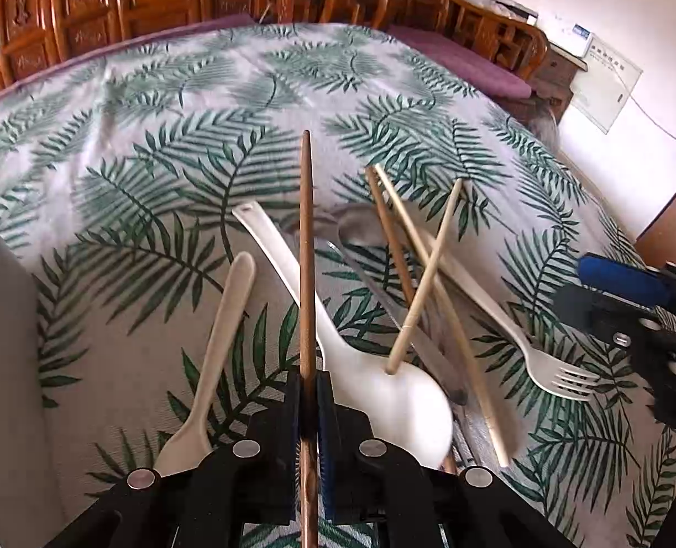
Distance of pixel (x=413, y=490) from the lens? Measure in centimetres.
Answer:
Roughly 6 centimetres.
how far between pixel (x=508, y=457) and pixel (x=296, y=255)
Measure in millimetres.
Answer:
157 millimetres or so.
